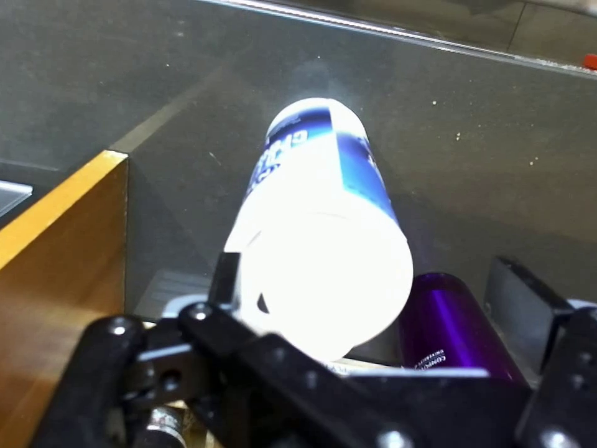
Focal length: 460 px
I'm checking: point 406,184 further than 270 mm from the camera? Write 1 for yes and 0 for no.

1

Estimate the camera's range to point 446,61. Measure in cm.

Point 446,61 sits about 31.4 cm away.

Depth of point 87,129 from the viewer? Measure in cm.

35.2 cm, roughly.

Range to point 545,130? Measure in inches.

About 13.0 in from the camera.

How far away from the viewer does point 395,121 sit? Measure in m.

That's 0.333 m.

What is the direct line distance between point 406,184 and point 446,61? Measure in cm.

About 9.1 cm apart.

